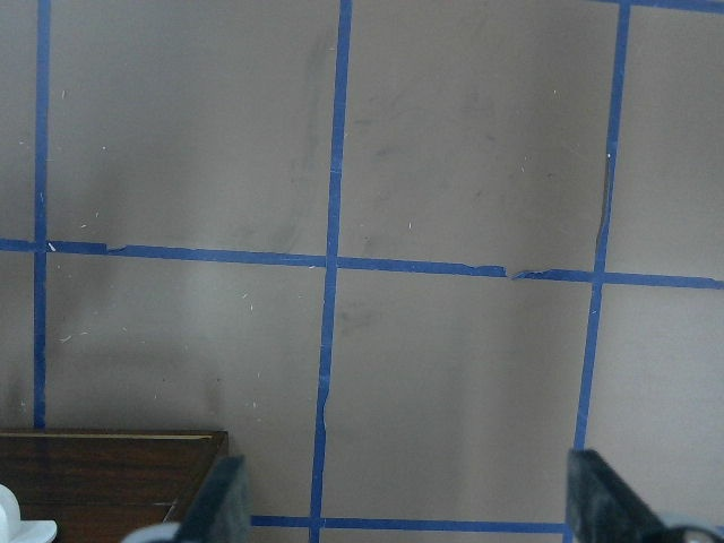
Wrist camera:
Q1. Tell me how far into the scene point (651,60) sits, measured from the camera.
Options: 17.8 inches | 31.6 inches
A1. 17.8 inches

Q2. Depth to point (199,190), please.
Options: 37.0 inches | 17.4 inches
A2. 17.4 inches

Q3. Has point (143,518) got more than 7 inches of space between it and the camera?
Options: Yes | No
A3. Yes

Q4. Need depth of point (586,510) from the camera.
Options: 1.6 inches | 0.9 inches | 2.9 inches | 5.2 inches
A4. 5.2 inches

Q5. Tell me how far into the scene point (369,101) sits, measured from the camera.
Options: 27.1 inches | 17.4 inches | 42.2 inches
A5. 17.4 inches

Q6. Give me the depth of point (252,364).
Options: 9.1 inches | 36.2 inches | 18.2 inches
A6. 18.2 inches

